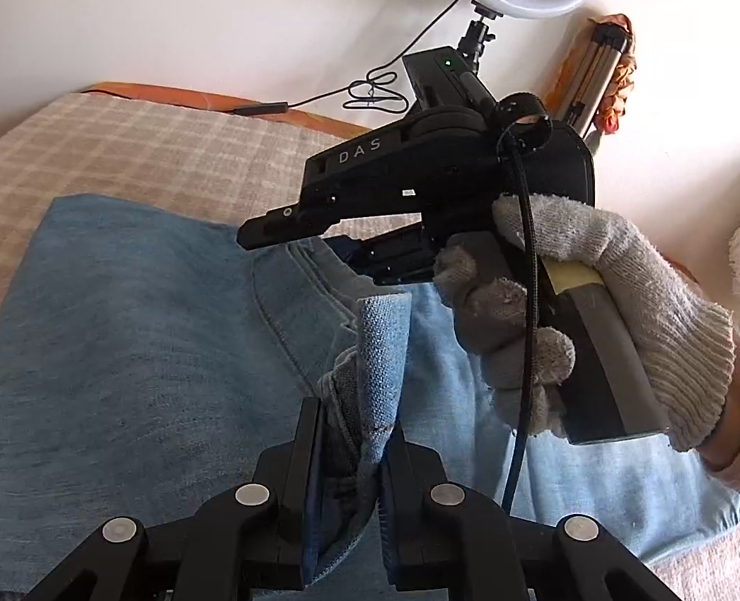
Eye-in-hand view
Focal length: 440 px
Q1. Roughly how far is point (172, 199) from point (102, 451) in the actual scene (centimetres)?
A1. 22.3 cm

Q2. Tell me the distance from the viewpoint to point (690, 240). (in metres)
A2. 0.765 m

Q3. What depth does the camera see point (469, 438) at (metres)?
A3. 0.233 m

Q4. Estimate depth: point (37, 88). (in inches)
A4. 19.0 in

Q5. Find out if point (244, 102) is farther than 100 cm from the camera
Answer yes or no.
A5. no

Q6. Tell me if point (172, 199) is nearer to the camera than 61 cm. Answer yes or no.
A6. yes

